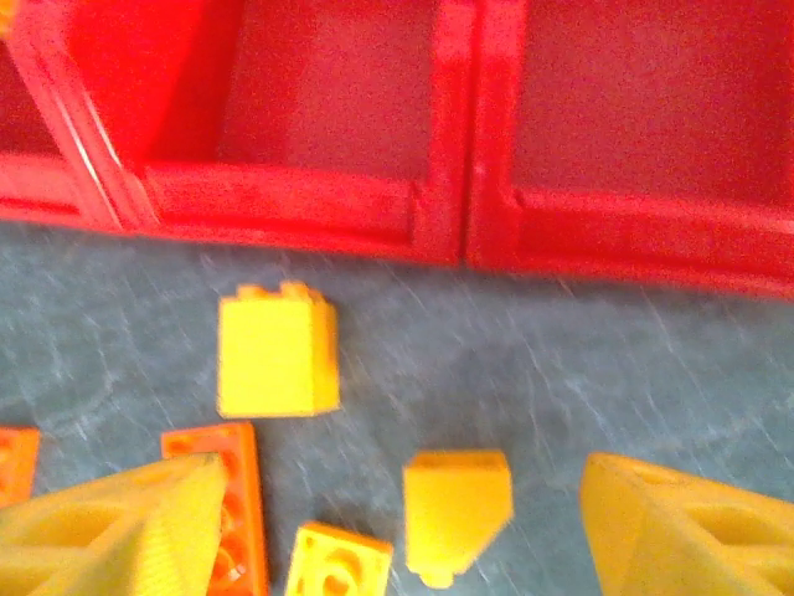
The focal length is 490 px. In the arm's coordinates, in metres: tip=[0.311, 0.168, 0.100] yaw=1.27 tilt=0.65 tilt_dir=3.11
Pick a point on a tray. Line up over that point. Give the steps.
Tray: pixel (447, 224)
Spot straight below the gripper: (448, 429)
Error right in the picture: about 0.004 m
Error up in the picture: about 0.063 m
Picture right, in the arm's axes = (cos(yaw), sin(yaw)) = (cos(1.27), sin(1.27)) = (0.296, 0.955)
Picture up, in the arm's axes = (-sin(yaw), cos(yaw)) = (-0.955, 0.296)
Move = error right * picture right + error up * picture up = 0.004 * (0.296, 0.955) + 0.063 * (-0.955, 0.296) = (-0.059, 0.022) m
Target = tip + move = (0.311, 0.168) + (-0.059, 0.022) = (0.252, 0.190) m
Length of the move = sqrt((-0.059)^2 + 0.022^2) = 0.063 m
Lined up before the move (within 0.02 m)? 0.063 >= 0.02, so no
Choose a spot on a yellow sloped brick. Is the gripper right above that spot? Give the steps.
Yellow sloped brick: pixel (455, 507)
Spot straight below the gripper: (448, 429)
Error right in the picture: about 0.005 m
Error up in the picture: about -0.019 m
Picture right, in the arm's axes = (cos(yaw), sin(yaw)) = (cos(1.27), sin(1.27)) = (0.296, 0.955)
Picture up, in the arm's axes = (-sin(yaw), cos(yaw)) = (-0.955, 0.296)
Move = error right * picture right + error up * picture up = 0.005 * (0.296, 0.955) + (-0.019) * (-0.955, 0.296) = (0.020, -0.001) m
Target = tip + move = (0.311, 0.168) + (0.020, -0.001) = (0.331, 0.167) m
Length of the move = sqrt(0.020^2 + (-0.001)^2) = 0.02002 m
Lined up (within 0.02 m)? 0.02002 >= 0.02, so no
